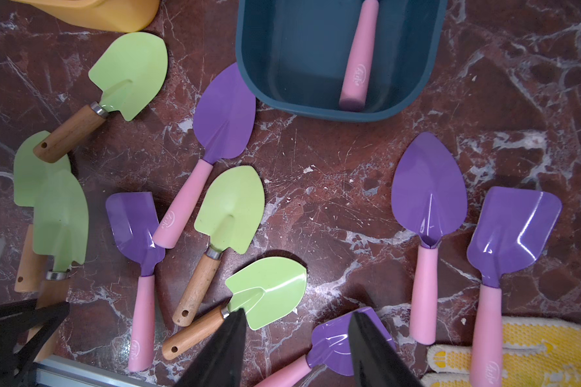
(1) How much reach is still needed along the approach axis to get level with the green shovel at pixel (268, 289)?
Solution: Roughly 13.3cm.
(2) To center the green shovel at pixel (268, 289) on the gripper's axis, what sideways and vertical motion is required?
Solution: 3.7cm left, 13.3cm down.
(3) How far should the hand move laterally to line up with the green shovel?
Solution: 3.7cm left.
